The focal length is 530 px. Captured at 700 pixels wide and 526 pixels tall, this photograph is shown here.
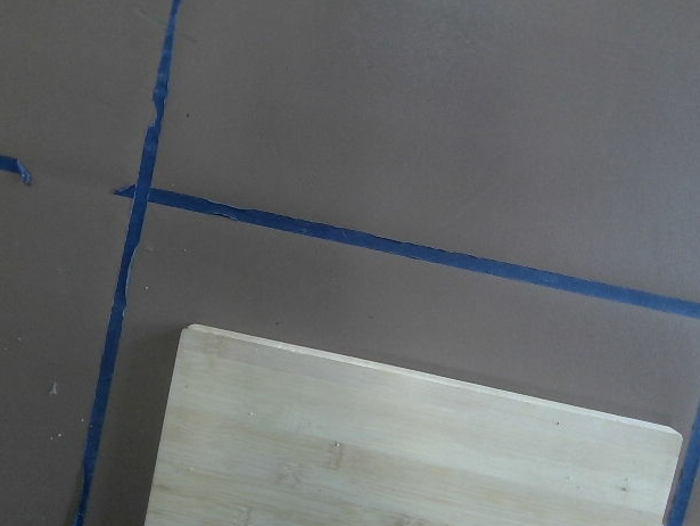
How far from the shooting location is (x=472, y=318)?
1.173 ft

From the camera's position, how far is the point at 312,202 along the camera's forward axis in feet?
1.18

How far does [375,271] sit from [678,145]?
8.57 inches

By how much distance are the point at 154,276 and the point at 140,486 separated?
5.89 inches

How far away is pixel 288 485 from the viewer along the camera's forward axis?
0.35 meters

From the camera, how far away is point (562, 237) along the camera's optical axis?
1.159ft

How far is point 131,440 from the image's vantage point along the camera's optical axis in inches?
14.56

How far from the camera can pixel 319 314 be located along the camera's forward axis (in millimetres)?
361

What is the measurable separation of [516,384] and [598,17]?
250 mm

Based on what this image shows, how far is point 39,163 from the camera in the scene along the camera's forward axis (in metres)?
0.36

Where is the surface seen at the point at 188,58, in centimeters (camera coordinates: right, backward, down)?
(-11.0, -35.8, -13.9)

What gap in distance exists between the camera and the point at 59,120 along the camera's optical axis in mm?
363

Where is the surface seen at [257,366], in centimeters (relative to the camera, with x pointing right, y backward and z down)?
(-6.1, -34.9, 6.8)

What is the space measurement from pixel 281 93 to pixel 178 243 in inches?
4.89

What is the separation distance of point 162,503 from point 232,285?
0.15 metres

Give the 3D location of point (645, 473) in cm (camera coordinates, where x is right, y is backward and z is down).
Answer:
(19.4, -34.3, 13.7)

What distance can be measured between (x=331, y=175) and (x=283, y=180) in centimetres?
3.3

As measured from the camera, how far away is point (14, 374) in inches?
14.63
